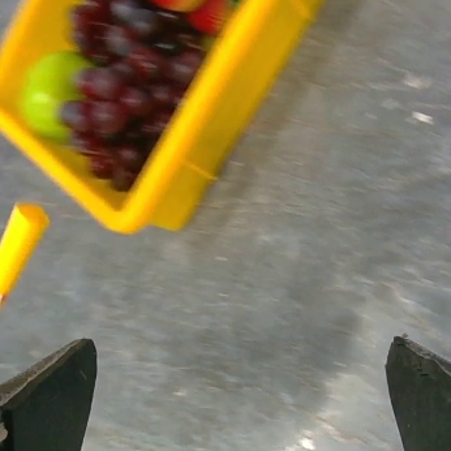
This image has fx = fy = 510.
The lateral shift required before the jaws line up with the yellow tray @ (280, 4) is 1.0 in to the right.
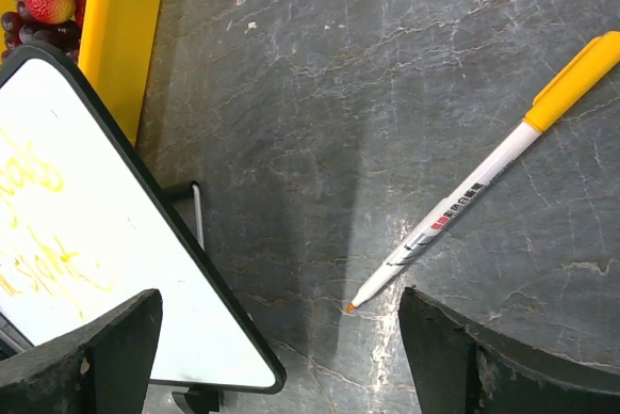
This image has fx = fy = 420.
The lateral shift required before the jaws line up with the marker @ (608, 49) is 5.1 in to the right.
